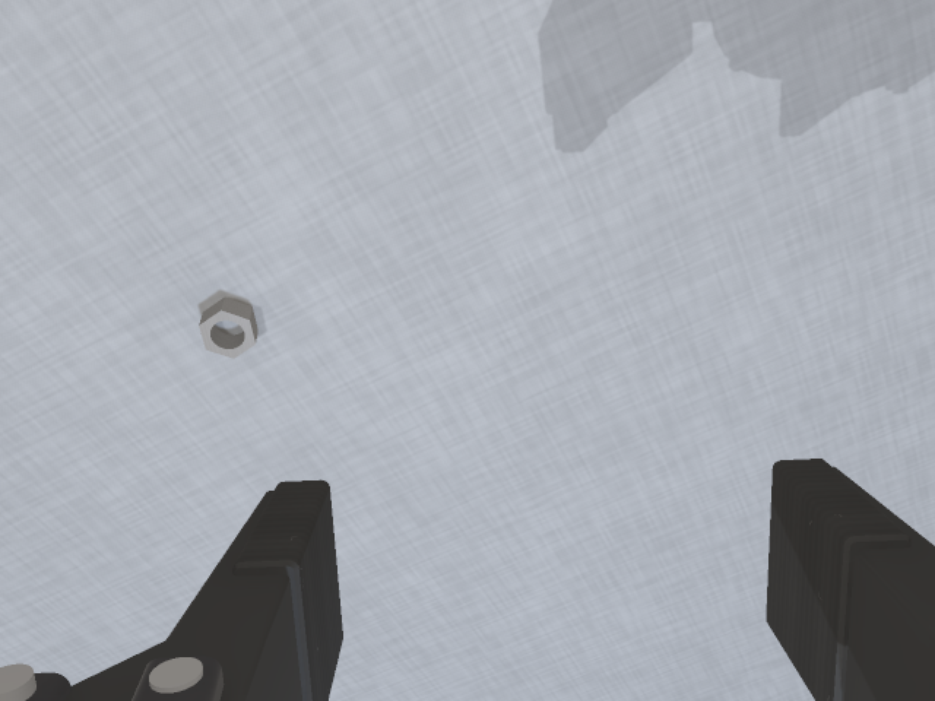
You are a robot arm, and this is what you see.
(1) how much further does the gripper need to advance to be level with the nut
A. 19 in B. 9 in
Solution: B
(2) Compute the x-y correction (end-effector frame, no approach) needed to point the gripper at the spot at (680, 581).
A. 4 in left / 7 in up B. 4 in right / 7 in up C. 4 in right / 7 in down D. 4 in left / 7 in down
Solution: C
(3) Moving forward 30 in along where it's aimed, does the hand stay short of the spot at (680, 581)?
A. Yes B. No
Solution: B
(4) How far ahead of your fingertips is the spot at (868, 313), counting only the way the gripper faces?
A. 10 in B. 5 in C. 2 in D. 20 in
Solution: A
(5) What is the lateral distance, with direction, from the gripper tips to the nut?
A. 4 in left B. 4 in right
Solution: A
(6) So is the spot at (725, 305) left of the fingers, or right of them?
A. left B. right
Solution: B
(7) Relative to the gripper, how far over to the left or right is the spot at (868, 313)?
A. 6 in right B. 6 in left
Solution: A
